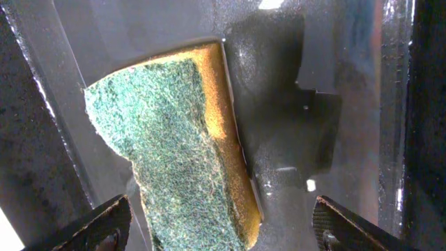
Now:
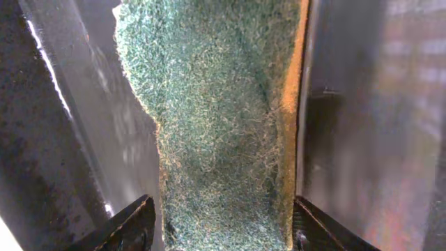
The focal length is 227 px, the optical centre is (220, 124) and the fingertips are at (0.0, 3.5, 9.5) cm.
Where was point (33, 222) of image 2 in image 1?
[34, 223]
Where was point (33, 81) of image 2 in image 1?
[41, 126]
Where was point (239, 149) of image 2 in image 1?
[187, 172]
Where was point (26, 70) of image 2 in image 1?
[35, 119]
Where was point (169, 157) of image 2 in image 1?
[144, 185]
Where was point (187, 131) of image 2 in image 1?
[148, 164]
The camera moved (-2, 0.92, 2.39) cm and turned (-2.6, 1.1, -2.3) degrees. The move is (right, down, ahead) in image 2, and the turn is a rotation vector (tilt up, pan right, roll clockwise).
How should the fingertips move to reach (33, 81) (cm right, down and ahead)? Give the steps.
In image 1: (41, 126)
Lens distortion: small
With the camera's turn undone = (41, 126) rotated by (2.6, -1.1, 2.3) degrees = (34, 108)
Shift in y = 108 − 81 = 27 px
Pixels from centre = 108 − 124 = -16 px
Depth = (focal length × move down − pixels from centre × move ahead) / shift = (227 × 0.92 − (-16) × 2.39) / 27 = (208.84 − (-38.24)) / 27 = 247.08 / 27 = 9.2 cm
Right of the camera ≈ -7.7 cm
Down from the camera ≈ -1.8 cm
Offset = (right, down, depth) − fingertips = (-7.7, -1.8, 9.2) − (0.0, 3.5, 9.5) = (-7.7, -5.3, -0.3) cm
Between the fingers? no
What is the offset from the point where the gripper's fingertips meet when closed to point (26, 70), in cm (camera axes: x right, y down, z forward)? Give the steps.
In image 1: (35, 119)
Lens distortion: small
With the camera's turn undone = (35, 119) rotated by (2.6, -1.1, 2.3) degrees = (28, 101)
Shift in y = 101 − 70 = 31 px
Pixels from centre = 101 − 124 = -23 px
Depth = (focal length × move down − pixels from centre × move ahead) / shift = (227 × 0.92 − (-23) × 2.39) / 31 = (208.84 − (-54.97)) / 31 = 263.81 / 31 = 8.5 cm
Right of the camera = (x − centre x) × depth / focal length = (26 − 220) × 8.5 / 227 = -7.3 cm
Down from the camera = (y − centre y) × depth / focal length = (70 − 124) × 8.5 / 227 = -2.0 cm
Offset = (right, down, depth) − fingertips = (-7.3, -2.0, 8.5) − (0.0, 3.5, 9.5) = (-7.3, -5.5, -1.0) cm
Between the fingers? no
